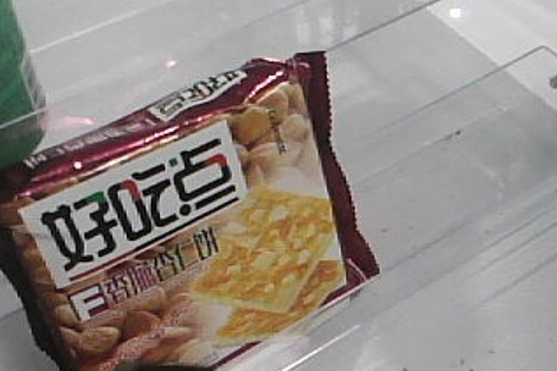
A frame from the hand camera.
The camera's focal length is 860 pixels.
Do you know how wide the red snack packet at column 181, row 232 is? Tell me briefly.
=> Approximately 13.3 cm.
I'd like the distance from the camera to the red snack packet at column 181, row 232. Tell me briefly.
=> 32.5 cm, roughly.
